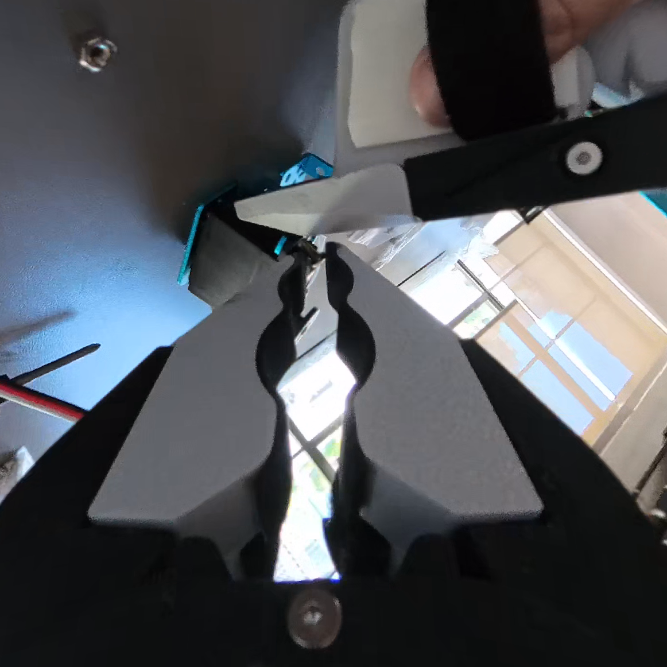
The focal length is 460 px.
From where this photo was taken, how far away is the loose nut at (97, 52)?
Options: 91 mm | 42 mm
91 mm
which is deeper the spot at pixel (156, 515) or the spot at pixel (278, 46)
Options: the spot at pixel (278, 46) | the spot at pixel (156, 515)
the spot at pixel (278, 46)
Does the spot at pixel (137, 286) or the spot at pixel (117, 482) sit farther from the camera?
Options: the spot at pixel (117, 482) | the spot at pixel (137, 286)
the spot at pixel (137, 286)
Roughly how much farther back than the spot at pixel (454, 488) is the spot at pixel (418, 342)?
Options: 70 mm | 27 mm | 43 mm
27 mm
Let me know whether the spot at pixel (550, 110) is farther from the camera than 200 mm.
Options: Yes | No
No
